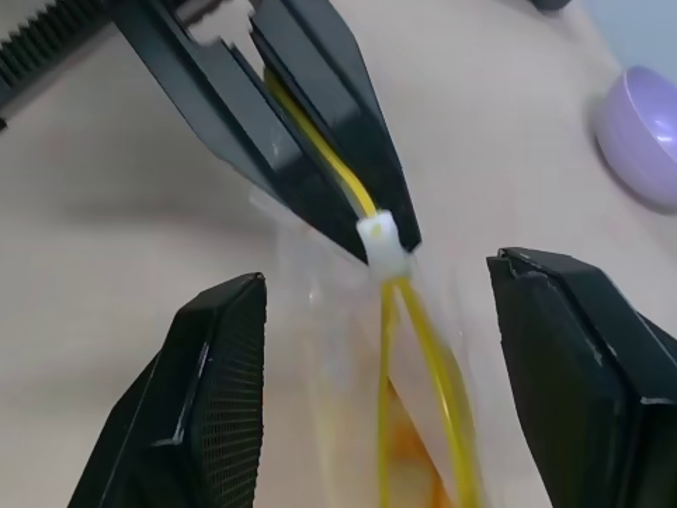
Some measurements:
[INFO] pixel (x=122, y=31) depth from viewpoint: 11.1 cm
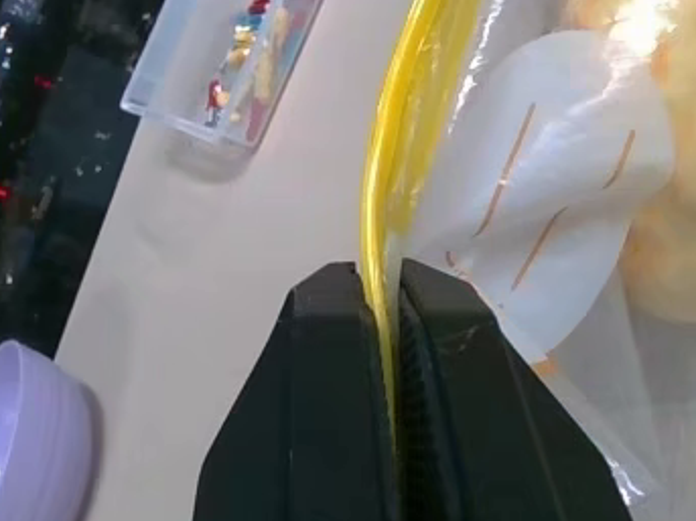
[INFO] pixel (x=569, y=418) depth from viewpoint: 7.1 cm
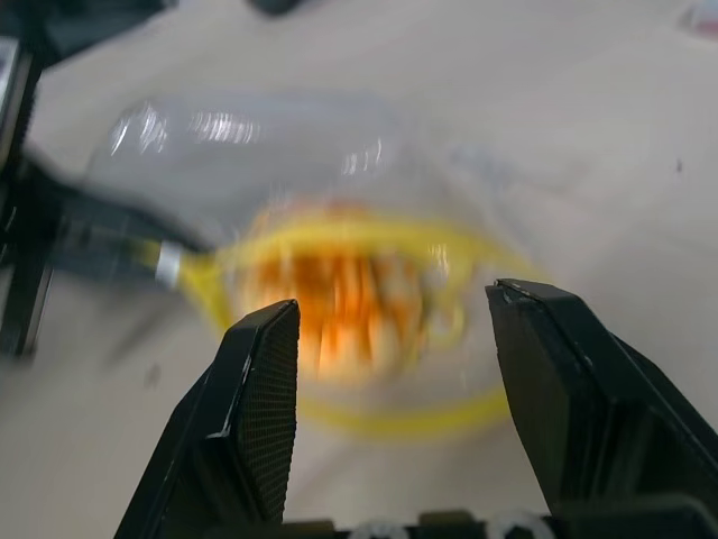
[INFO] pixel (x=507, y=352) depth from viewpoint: 8.7 cm
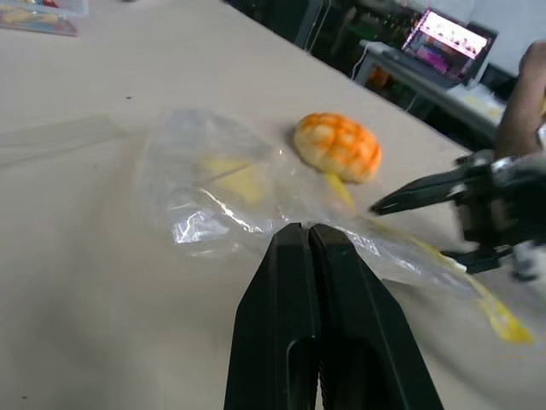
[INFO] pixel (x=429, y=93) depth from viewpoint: 119.3 cm
